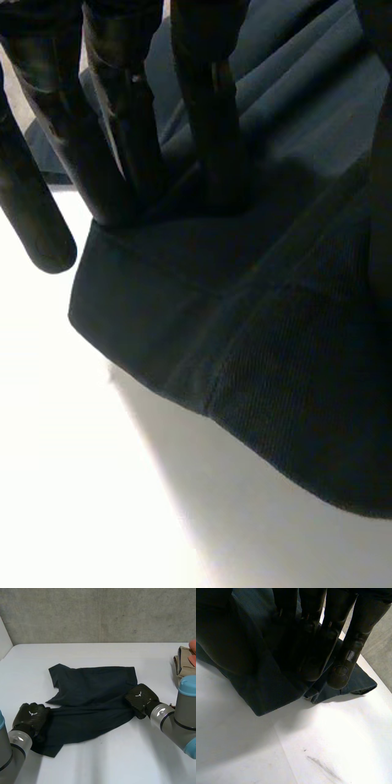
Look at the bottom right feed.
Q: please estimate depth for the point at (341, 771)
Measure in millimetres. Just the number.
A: 162
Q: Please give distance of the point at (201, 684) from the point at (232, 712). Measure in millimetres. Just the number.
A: 32
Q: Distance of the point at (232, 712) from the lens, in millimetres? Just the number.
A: 123
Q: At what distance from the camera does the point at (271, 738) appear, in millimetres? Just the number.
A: 132
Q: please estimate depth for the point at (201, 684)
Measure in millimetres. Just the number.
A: 120
